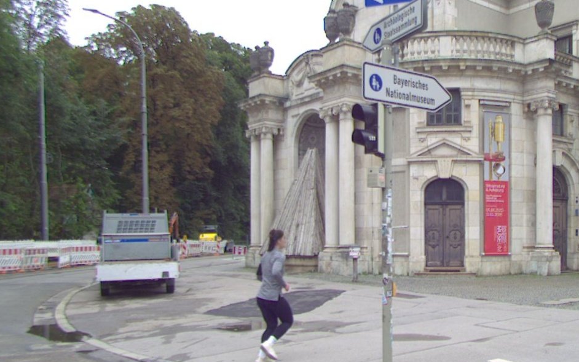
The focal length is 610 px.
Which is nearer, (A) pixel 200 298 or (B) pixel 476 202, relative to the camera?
(A) pixel 200 298

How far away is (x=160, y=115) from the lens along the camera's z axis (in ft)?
198

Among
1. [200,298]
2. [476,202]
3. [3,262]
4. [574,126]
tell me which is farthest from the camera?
[3,262]

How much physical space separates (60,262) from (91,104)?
811 inches

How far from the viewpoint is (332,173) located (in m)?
22.8

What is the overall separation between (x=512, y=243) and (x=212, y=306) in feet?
37.9

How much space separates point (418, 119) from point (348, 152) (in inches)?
110

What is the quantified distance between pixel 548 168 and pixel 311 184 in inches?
357

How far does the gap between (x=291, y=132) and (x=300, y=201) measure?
371 centimetres

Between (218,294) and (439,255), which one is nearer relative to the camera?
(218,294)

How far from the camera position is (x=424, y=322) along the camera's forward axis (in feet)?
34.9

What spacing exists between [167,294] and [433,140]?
9966mm

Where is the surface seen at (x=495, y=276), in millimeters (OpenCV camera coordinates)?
(6870, 3050, 19485)

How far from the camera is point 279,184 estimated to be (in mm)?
27508

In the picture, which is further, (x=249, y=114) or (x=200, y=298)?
(x=249, y=114)

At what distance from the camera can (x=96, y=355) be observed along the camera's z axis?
8.89 m

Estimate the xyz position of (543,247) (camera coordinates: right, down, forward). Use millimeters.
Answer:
(8845, 2183, 20151)

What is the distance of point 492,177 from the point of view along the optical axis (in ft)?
67.4

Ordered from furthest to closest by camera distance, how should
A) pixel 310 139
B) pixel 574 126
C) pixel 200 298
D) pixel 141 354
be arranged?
pixel 310 139 → pixel 574 126 → pixel 200 298 → pixel 141 354

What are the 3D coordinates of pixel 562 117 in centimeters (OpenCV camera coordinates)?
(1068, -245, 2297)

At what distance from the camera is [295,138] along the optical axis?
26714 millimetres

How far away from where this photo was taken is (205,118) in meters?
58.6

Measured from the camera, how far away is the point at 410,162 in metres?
21.1
